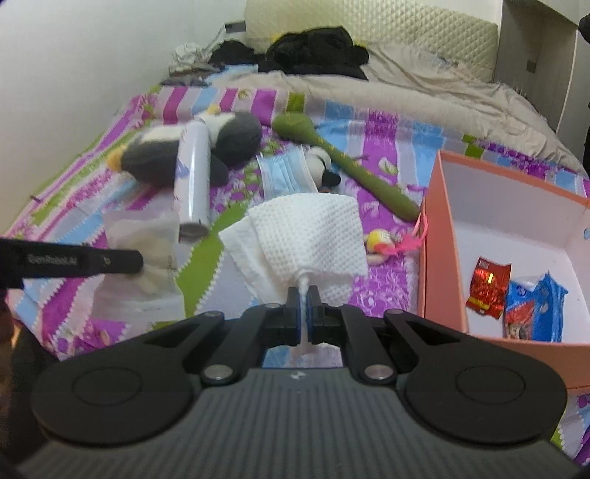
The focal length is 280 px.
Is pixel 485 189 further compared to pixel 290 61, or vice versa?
pixel 290 61

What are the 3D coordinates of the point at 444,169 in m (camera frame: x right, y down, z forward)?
(0.213, -0.089, 0.355)

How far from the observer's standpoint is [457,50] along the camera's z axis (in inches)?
51.68

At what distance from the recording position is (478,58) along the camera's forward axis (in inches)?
50.77

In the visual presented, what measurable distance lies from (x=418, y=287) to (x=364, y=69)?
3.108ft

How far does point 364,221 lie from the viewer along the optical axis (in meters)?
0.400

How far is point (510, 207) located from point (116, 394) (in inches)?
19.25

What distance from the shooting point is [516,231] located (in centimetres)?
35.8

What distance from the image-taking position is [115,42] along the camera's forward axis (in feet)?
3.330

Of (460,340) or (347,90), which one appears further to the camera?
(347,90)

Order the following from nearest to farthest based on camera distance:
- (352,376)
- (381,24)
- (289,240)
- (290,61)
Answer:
(352,376) → (289,240) → (290,61) → (381,24)

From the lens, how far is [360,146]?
1.868ft

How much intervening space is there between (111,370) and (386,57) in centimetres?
120.4

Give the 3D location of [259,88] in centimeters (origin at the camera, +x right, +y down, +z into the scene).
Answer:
(-10.9, -39.5, 68.6)

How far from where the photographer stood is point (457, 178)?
1.162 feet

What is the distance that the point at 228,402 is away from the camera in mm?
49

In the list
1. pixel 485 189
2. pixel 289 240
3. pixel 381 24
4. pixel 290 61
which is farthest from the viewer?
pixel 381 24

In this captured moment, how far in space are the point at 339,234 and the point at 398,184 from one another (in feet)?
1.166

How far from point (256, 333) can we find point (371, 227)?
33.1 centimetres

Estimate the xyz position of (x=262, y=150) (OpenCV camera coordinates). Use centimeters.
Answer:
(-7.5, -16.5, 54.9)

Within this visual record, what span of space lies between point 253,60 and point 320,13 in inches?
23.07

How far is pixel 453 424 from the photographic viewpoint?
0.038m

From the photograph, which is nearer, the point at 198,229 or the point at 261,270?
the point at 261,270
